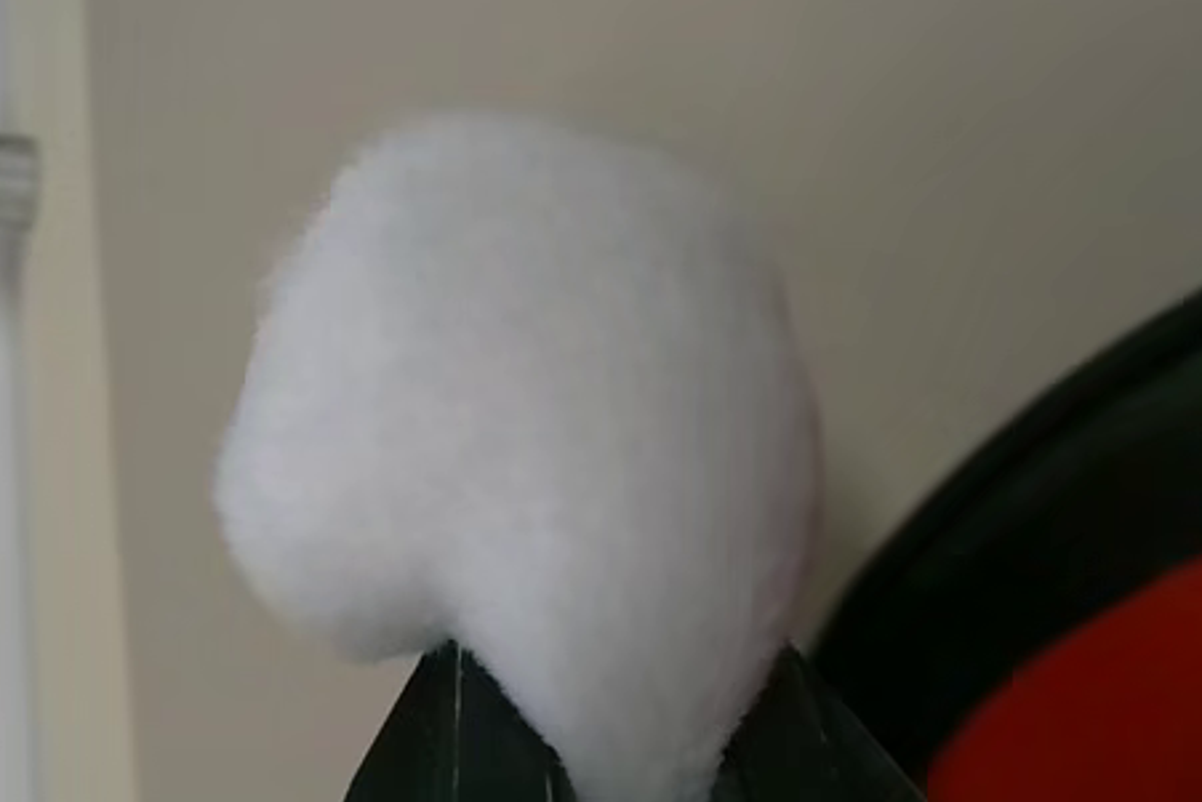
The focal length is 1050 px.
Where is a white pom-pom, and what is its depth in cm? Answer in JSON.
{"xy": [521, 432], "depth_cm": 6.6}
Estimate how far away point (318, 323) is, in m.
0.074
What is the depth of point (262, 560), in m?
0.078
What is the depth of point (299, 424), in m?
0.074
